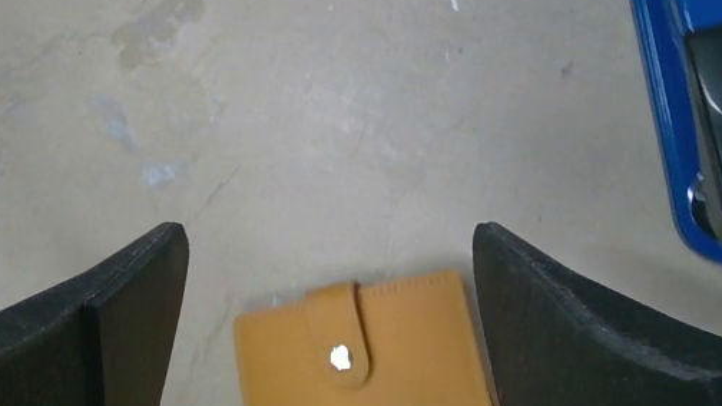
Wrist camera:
Looking at the image, is the blue-and-black stapler seen at x=721, y=63 situated on the gripper's left or right? -> right
Given the gripper's current pointing direction, how far ahead of the fingertips is the blue-and-black stapler seen at x=721, y=63? Roughly is fine. -> 0.05 meters
